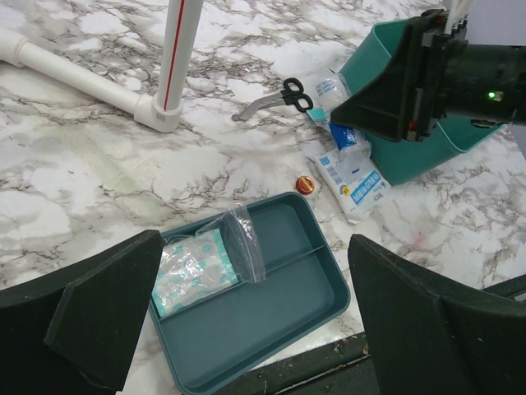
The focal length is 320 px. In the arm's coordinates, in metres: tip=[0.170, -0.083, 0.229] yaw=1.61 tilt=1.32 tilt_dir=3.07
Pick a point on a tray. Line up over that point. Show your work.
Tray: pixel (216, 339)
Spot straight below the gripper: (179, 299)
Gap right in the picture ≈ 0.042 m
Gap up in the picture ≈ -0.037 m
Picture right, in the arm's axes = (cos(yaw), sin(yaw)) = (cos(1.61), sin(1.61)) = (-0.039, 0.999)
Picture up, in the arm's axes = (-sin(yaw), cos(yaw)) = (-0.999, -0.039)
Move = gap right × picture right + gap up × picture up = 0.042 × (-0.039, 0.999) + (-0.037) × (-0.999, -0.039) = (0.035, 0.043) m
Goal = tip + move = (0.170, -0.083) + (0.035, 0.043) = (0.205, -0.040) m
Length of the move = √(0.035² + 0.043²) = 0.055 m
Lined up before moving (within 0.02 m)? 0.055 ≥ 0.02, so no
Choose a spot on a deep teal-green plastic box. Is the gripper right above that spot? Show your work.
Deep teal-green plastic box: pixel (403, 160)
Spot straight below the gripper: (179, 299)
Gap right in the picture ≈ 0.296 m
Gap up in the picture ≈ 0.206 m
Picture right, in the arm's axes = (cos(yaw), sin(yaw)) = (cos(1.61), sin(1.61)) = (-0.039, 0.999)
Picture up, in the arm's axes = (-sin(yaw), cos(yaw)) = (-0.999, -0.039)
Move = gap right × picture right + gap up × picture up = 0.296 × (-0.039, 0.999) + 0.206 × (-0.999, -0.039) = (-0.217, 0.288) m
Goal = tip + move = (0.170, -0.083) + (-0.217, 0.288) = (-0.047, 0.205) m
Length of the move = √((-0.217)² + 0.288²) = 0.361 m
Lined up (within 0.02 m)? 0.361 ≥ 0.02, so no
